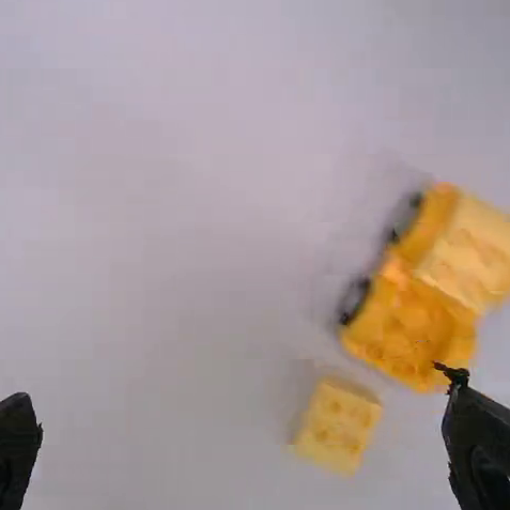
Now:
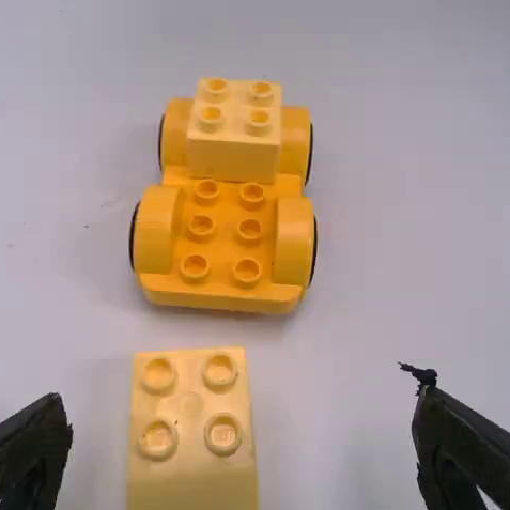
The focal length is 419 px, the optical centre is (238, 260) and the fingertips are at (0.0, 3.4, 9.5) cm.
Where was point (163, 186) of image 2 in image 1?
[383, 279]
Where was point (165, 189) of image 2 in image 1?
[383, 285]
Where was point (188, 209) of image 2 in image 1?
[391, 306]
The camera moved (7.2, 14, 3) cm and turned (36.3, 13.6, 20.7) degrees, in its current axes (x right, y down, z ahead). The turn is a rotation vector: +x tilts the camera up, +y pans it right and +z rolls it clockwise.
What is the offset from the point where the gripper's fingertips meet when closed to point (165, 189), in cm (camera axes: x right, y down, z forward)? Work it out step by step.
Match in image 1: (383, 285)
Lens distortion: small
Without the rotation = (383, 285) rotated by (-36.3, -13.6, -20.7) degrees = (351, 537)
Parallax in y = 537 - 189 = 348 px
Pixels from centre = 537 - 260 = 277 px
Depth = (focal length · move down - pixels from centre · move ahead) / parallax = (419 · 14 - 277 · 3) / 348 = (5866 - 831) / 348 = 5035 / 348 = 14.5 cm
Right of the camera = (x - centre x) · depth / focal length = (165 - 238) · 14.5 / 419 = -2.5 cm
Down from the camera = (y - centre y) · depth / focal length = (189 - 260) · 14.5 / 419 = -2.5 cm
From the fingertips = (right, down, depth) - fingertips = (-2.5, -2.5, 14.5) - (0.0, 3.4, 9.5) = (-2.5, -5.9, 5.0) cm
Would closing now pinch that exact spot? no
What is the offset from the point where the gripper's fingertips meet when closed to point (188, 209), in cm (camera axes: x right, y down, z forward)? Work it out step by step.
Match in image 1: (391, 306)
Lens distortion: small
Without the rotation = (391, 306) rotated by (-36.3, -13.6, -20.7) degrees = (373, 560)
Parallax in y = 560 - 209 = 351 px
Pixels from centre = 560 - 260 = 300 px
Depth = (focal length · move down - pixels from centre · move ahead) / parallax = (419 · 14 - 300 · 3) / 351 = (5866 - 900) / 351 = 4966 / 351 = 14.1 cm
Right of the camera = (x - centre x) · depth / focal length = (188 - 238) · 14.1 / 419 = -1.7 cm
Down from the camera = (y - centre y) · depth / focal length = (209 - 260) · 14.1 / 419 = -1.7 cm
From the fingertips = (right, down, depth) - fingertips = (-1.7, -1.7, 14.1) - (0.0, 3.4, 9.5) = (-1.7, -5.1, 4.6) cm
Would closing now pinch that exact spot? no
